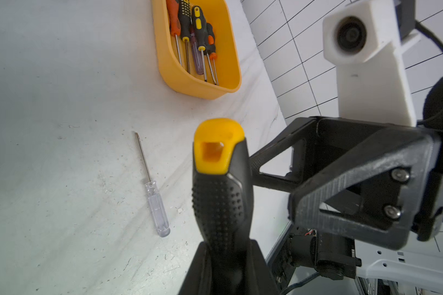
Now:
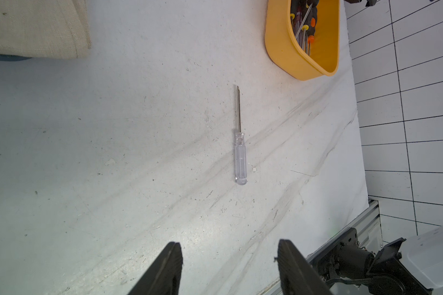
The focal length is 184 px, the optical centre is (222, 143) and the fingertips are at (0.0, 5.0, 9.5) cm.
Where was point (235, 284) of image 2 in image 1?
out of view
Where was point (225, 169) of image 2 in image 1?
[142, 227]
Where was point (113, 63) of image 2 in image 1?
out of view
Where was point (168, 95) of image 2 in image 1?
[37, 178]
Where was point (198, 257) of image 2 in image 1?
out of view
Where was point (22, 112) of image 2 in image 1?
out of view
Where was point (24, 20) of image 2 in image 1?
out of view
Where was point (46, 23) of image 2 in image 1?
out of view
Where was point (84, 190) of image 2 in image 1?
out of view
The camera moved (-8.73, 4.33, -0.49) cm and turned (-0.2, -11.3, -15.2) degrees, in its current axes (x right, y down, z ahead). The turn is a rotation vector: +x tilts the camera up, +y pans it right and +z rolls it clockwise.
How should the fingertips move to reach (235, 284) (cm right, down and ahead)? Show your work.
Match in image 1: out of view, so can't triangulate
Depth by eye ≈ 27.2 cm
Right of the camera ≈ 1.8 cm
Down from the camera ≈ 19.6 cm
Offset = (right, down, depth) - fingertips = (1.8, 19.6, 27.2) - (0.0, 5.0, 9.5) = (1.8, 14.6, 17.7) cm
Is that point where the fingertips would close? no
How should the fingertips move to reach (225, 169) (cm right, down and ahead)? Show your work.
Match in image 1: (142, 227)
Lens distortion: small
With the camera's turn undone = (142, 227) rotated by (0.2, 11.3, 15.2) degrees = (165, 203)
Shift in x = 165 - 225 = -60 px
Pixels from centre = 165 - 222 = -57 px
Depth = (focal length × move right - pixels from centre × move ahead) / shift = (184 × (-8.73) - (-57) × (-0.49)) / (-60) = (-1606.32 - 27.93) / (-60) = -1634.25 / (-60) = 27.2 cm
Right of the camera ≈ 0.4 cm
Down from the camera ≈ 3.6 cm
Offset = (right, down, depth) - fingertips = (0.4, 3.6, 27.2) - (0.0, 5.0, 9.5) = (0.4, -1.4, 17.7) cm
Is that point where the fingertips would close? no
